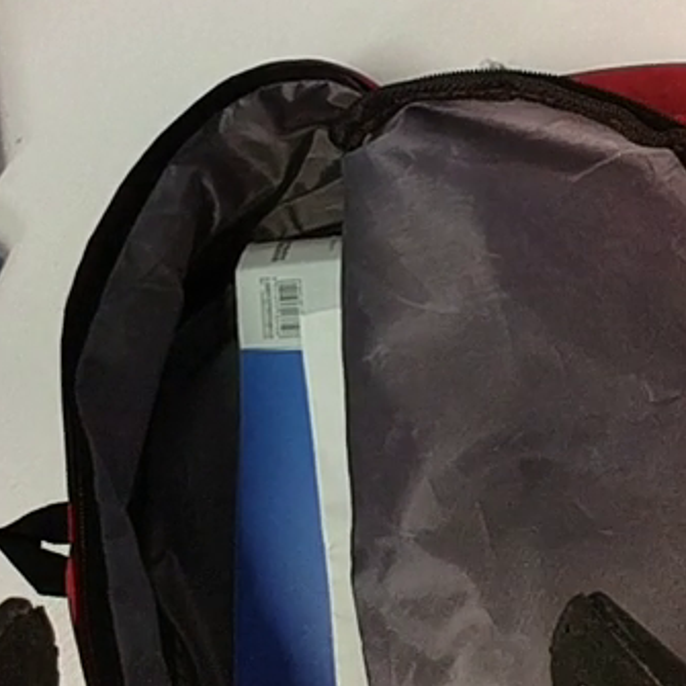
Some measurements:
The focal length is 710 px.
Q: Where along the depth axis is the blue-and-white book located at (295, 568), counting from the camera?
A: 11.1 inches
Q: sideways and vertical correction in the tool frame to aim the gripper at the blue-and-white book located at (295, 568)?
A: left by 0.3 inches, then down by 5.7 inches
